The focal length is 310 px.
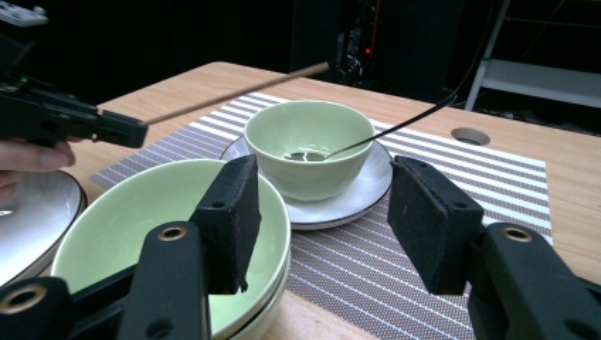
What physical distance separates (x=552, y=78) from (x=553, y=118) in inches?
17.74

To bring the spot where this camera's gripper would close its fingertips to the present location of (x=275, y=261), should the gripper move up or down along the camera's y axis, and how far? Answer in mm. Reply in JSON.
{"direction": "down", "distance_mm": 49}

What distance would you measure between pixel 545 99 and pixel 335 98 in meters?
1.877

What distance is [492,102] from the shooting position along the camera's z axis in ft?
6.366

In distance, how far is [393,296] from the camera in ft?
0.747

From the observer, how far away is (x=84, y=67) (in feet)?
3.294

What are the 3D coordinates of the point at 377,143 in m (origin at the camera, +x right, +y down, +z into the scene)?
(0.086, -0.029, 0.339)

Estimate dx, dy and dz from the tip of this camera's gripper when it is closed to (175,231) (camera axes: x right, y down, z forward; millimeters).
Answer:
(-37, 8, -42)

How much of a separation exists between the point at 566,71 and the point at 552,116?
0.462 meters

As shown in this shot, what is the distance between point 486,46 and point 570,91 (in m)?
0.445

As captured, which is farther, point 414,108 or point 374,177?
point 414,108

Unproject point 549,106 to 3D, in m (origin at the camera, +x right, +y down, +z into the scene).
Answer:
(1.461, -0.369, 1.786)

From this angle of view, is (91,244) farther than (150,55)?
No

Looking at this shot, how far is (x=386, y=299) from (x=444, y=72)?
1.566 metres

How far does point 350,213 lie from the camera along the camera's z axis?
279mm

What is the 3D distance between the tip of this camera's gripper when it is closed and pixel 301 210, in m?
0.182

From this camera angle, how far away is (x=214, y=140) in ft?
1.370

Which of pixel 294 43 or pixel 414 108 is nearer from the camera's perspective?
pixel 414 108

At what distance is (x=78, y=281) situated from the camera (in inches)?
6.28

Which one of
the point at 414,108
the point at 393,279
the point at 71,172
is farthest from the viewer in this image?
the point at 414,108

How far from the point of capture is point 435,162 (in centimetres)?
37.0

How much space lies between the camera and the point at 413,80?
5.740 ft

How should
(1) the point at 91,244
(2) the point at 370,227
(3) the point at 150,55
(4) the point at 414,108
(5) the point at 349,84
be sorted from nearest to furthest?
1. (1) the point at 91,244
2. (2) the point at 370,227
3. (4) the point at 414,108
4. (3) the point at 150,55
5. (5) the point at 349,84

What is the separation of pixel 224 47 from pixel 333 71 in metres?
0.557

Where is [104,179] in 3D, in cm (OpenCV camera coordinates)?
(-22.3, 1.0, 35.1)

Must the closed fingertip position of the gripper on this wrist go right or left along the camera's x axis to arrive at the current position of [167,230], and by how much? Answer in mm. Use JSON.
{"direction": "left", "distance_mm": 39}

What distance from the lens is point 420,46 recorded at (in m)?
1.635
